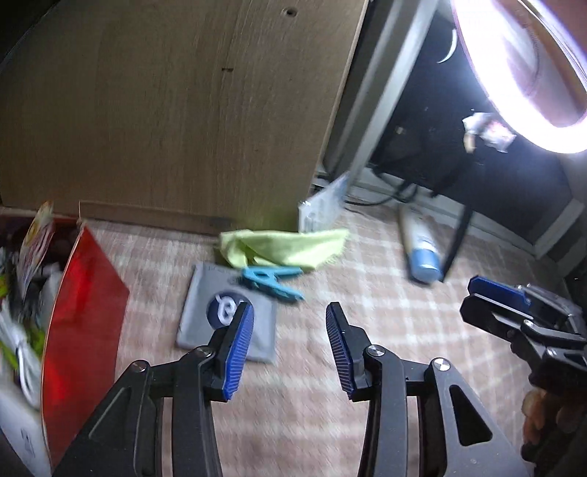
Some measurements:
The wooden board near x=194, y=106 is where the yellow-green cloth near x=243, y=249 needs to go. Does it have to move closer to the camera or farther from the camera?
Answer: closer
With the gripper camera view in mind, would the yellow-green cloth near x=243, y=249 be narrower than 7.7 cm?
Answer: yep
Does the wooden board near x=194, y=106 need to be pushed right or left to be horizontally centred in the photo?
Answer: right
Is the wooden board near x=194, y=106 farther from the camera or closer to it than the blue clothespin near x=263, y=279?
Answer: closer
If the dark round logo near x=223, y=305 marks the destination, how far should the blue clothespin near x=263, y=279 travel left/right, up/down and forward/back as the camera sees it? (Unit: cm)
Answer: left: 3.4 / down: 2.1 / back: 1.9
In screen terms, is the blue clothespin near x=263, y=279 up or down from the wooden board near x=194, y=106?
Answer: down
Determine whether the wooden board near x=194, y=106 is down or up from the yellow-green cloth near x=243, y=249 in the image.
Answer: up
